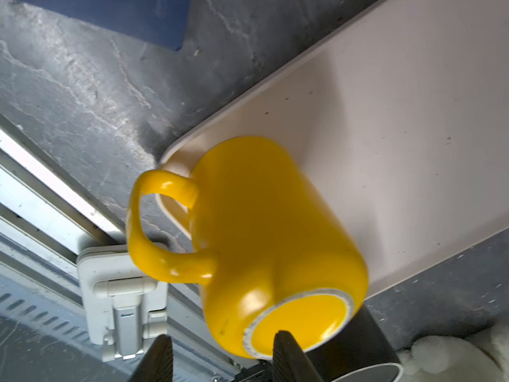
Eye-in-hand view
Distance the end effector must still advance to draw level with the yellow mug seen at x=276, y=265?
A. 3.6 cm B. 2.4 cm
B
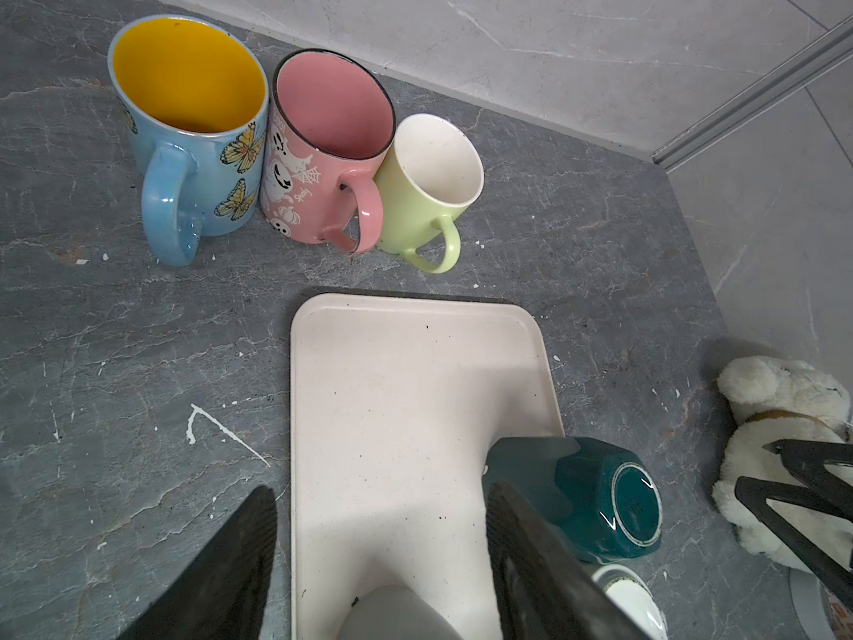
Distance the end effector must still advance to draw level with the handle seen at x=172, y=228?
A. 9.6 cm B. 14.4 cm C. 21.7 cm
B
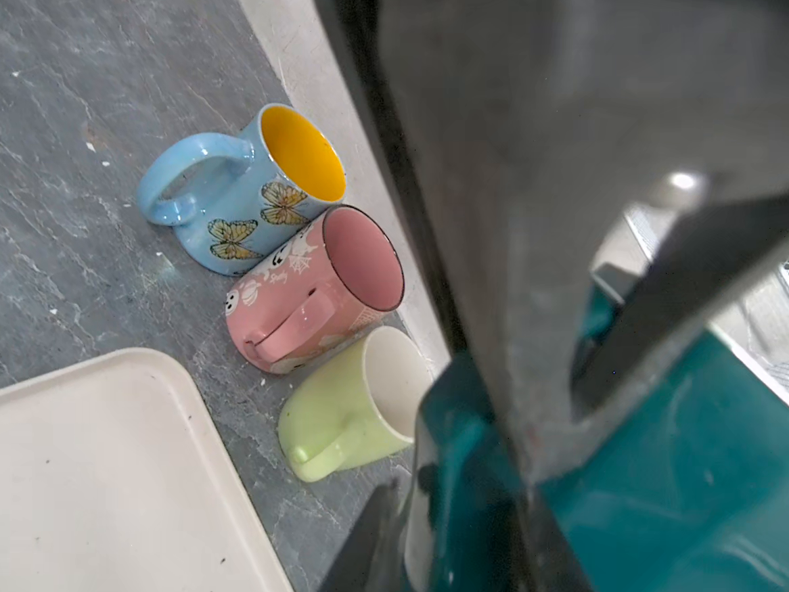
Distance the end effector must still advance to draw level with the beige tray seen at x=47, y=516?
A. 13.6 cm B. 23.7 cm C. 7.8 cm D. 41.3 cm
C
